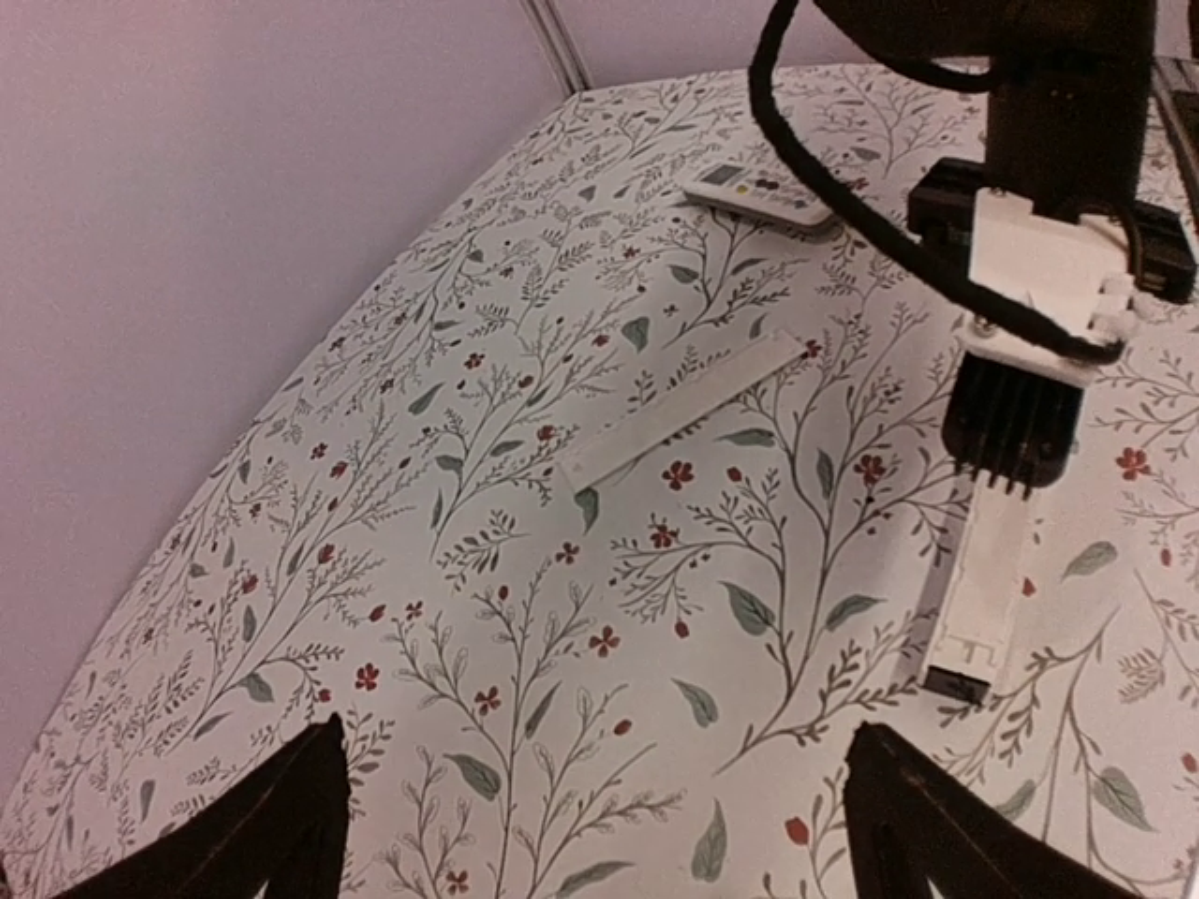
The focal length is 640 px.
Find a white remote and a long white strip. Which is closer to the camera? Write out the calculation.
White remote: pixel (763, 195), depth ≈ 41.5 cm
Long white strip: pixel (630, 439), depth ≈ 34.8 cm
Compare the depths: 34.8 < 41.5
Answer: long white strip
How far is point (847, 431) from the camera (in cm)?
29.8
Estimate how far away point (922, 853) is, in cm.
6.5
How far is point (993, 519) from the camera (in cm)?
21.7
